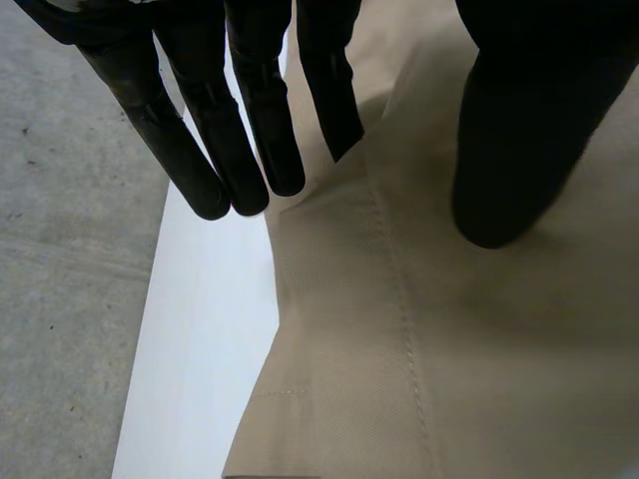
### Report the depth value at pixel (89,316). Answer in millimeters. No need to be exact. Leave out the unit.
438

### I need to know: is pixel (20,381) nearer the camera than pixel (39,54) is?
Yes.

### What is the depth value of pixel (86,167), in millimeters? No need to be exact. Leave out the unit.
484

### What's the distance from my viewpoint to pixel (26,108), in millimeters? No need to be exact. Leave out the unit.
460

